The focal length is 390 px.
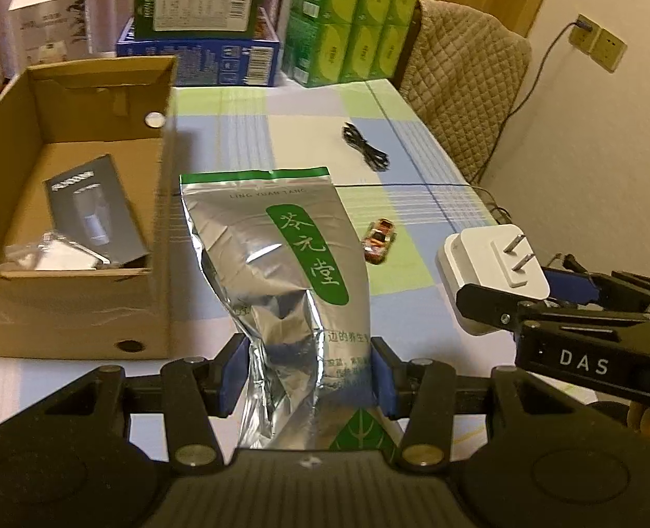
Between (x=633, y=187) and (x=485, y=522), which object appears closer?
(x=485, y=522)

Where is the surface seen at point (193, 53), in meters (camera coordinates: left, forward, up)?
(0.214, 0.546, 0.345)

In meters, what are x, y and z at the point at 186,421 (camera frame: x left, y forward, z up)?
(0.028, 0.070, -0.032)

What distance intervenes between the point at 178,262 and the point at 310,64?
455mm

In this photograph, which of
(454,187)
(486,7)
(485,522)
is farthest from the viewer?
(486,7)

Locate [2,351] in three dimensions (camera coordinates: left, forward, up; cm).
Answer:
(28.6, 25.2, -8.2)

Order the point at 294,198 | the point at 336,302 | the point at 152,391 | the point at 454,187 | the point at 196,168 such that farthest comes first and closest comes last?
the point at 454,187 > the point at 196,168 > the point at 294,198 > the point at 336,302 > the point at 152,391

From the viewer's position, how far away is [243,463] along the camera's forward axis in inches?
2.32

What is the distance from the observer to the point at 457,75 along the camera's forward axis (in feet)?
2.827

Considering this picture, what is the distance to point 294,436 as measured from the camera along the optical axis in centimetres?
12.7

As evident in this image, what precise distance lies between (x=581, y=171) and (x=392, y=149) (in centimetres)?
60.4

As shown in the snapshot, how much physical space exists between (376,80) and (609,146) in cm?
60.0

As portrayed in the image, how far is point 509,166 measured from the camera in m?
1.064

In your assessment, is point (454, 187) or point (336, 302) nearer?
point (336, 302)

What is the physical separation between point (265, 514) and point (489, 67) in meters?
1.089

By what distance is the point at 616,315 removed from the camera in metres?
0.135

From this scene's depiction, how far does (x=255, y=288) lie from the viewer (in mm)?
142

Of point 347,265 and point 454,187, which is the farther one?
point 454,187

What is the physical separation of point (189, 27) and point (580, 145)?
0.933 m

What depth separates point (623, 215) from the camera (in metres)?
0.729

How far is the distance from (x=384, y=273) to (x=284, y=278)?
1.012ft

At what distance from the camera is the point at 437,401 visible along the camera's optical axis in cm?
8.1

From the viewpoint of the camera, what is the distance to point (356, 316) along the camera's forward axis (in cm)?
14.2
